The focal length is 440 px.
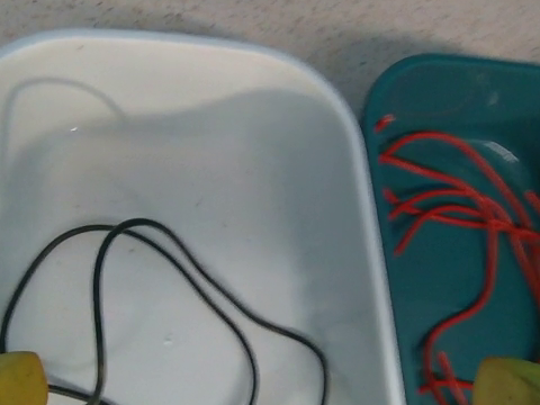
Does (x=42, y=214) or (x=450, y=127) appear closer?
(x=42, y=214)

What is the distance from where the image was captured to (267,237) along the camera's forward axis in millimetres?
234

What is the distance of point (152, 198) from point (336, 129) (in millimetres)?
98

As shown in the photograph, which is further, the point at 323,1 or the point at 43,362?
the point at 323,1

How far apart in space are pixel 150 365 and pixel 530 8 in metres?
0.387

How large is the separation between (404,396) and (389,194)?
122 millimetres

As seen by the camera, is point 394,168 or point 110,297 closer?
point 110,297

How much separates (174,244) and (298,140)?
0.082 m

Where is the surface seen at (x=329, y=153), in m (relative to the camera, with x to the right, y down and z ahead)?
(0.027, -0.023, 0.206)

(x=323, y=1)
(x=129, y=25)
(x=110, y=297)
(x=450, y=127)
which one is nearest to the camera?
(x=110, y=297)

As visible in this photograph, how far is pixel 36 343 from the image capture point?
0.187 m

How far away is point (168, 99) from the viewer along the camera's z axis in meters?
0.214

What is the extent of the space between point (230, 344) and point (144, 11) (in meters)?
0.198

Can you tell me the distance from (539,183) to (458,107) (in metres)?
0.080

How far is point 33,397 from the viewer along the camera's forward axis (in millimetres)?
87

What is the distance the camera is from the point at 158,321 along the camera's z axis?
206mm

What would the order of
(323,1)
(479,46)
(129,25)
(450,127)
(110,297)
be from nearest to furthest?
(110,297)
(129,25)
(450,127)
(323,1)
(479,46)

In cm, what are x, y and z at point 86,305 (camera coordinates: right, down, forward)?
(-8.6, 4.8, 19.9)

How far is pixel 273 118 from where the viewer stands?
0.225 m

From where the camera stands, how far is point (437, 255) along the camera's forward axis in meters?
0.260

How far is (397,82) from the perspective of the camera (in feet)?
0.711

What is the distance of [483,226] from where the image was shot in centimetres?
27.2

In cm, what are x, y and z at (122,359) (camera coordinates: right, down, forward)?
(-6.8, 7.2, 19.6)
